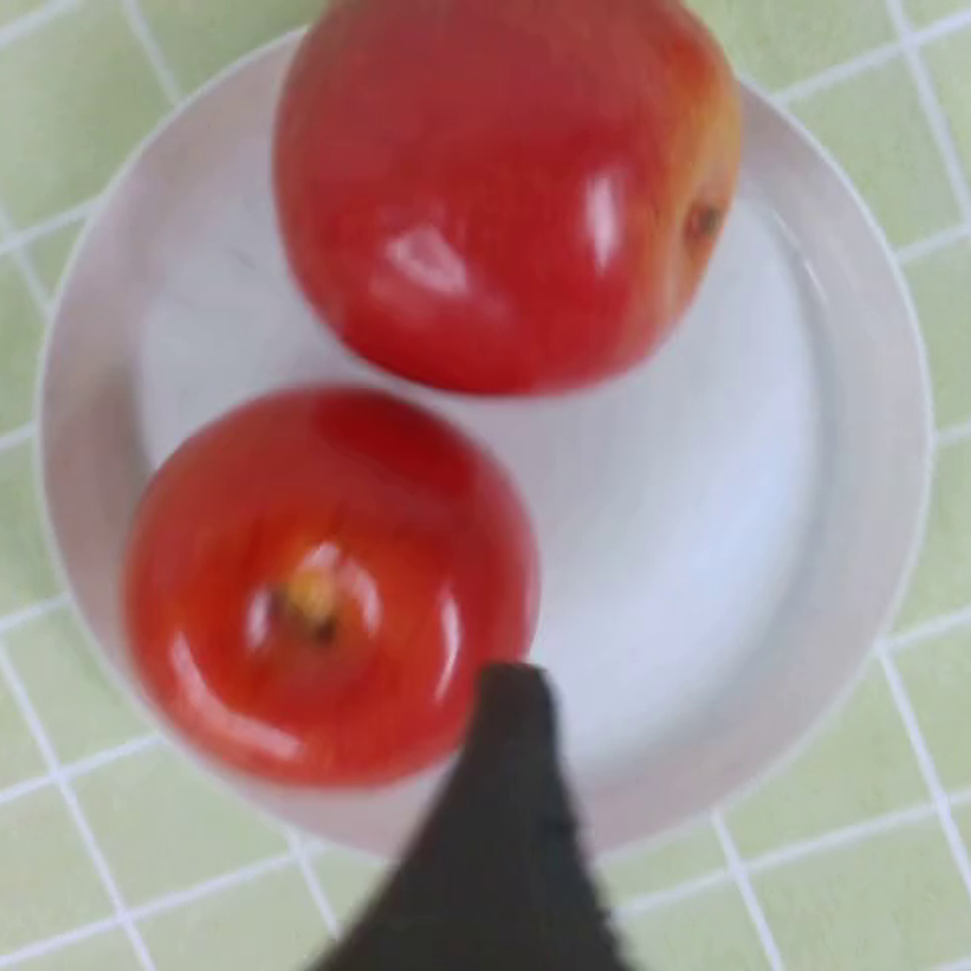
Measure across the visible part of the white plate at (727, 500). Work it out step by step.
True size ≈ 18.5 cm
Opposite edges: (78, 258), (911, 553)
Size in the image = √((911 − 78)² + (553 − 258)²) = 884 px
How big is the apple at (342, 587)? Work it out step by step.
True size ≈ 7.6 cm
Opposite edges: (124, 587), (537, 587)
Size in the image = 537 − 124 = 413 px
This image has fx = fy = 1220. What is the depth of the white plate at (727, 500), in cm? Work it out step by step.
Distance from the camera = focal length × true size ÷ size in the image = 1220 × 18.5 ÷ 884 = 25.5 cm
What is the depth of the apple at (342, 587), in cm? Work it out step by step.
Distance from the camera = focal length × true size ÷ size in the image = 1220 × 7.6 ÷ 413 = 22.5 cm
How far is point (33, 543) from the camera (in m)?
0.29
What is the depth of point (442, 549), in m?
0.21
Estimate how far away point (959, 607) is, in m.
0.27
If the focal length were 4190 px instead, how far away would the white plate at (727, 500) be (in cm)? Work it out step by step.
Distance from the camera = focal length × true size ÷ size in the image = 4190 × 18.5 ÷ 884 = 87.7 cm
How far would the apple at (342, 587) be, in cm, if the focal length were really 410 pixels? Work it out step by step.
Distance from the camera = focal length × true size ÷ size in the image = 410 × 7.6 ÷ 413 = 7.5 cm
